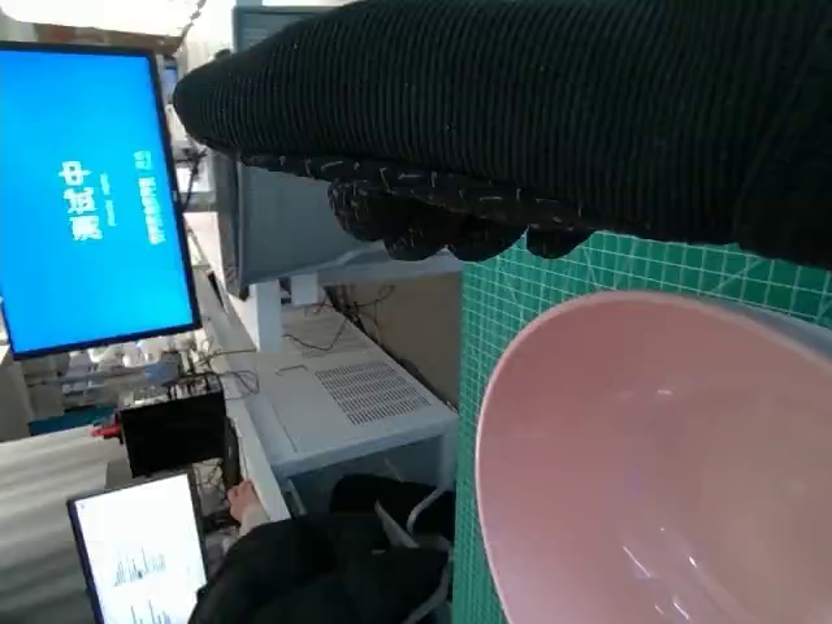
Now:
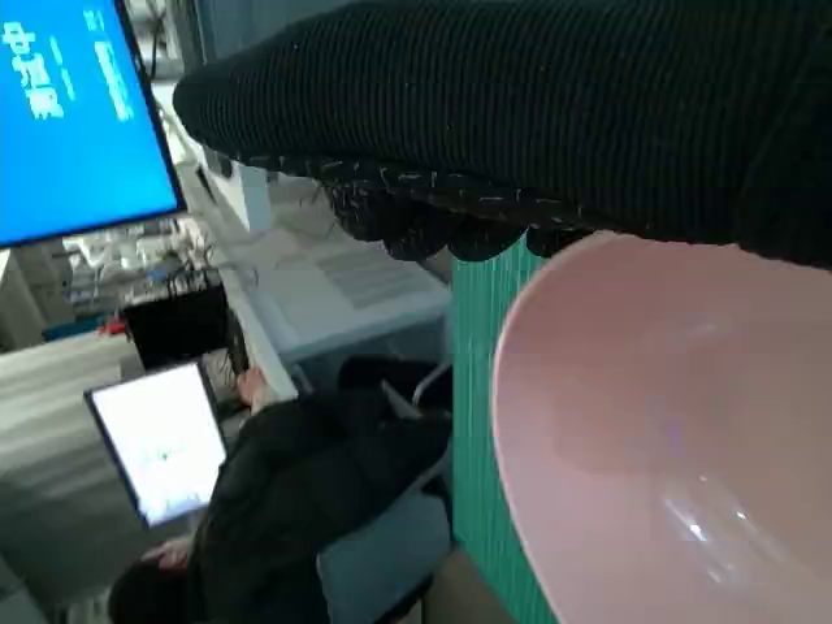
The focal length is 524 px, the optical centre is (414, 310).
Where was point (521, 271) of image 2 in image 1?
hidden
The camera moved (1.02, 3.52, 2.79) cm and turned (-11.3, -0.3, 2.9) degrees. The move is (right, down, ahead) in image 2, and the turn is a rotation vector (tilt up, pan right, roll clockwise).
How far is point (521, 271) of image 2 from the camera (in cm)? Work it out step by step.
Same point in image 1: hidden, so can't triangulate
Depth ≈ 36.8 cm
